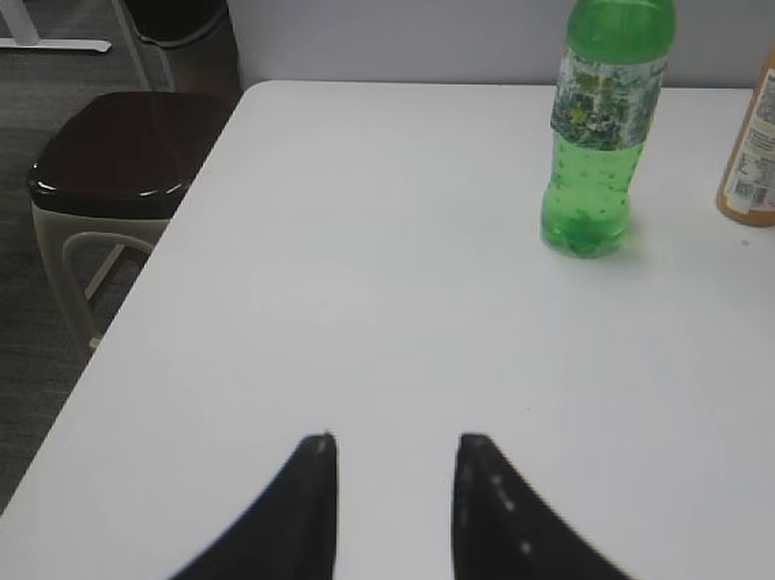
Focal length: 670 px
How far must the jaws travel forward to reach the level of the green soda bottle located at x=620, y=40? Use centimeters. 29.5 centimeters.
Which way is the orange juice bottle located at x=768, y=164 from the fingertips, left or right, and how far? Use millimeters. 255 millimeters to the right.
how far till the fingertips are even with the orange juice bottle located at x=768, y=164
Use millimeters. 357 millimeters.
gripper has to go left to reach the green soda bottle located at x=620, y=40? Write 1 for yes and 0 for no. 0
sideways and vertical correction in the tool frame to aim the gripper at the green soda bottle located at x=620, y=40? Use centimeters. 12.6 centimeters to the right, 8.0 centimeters up.
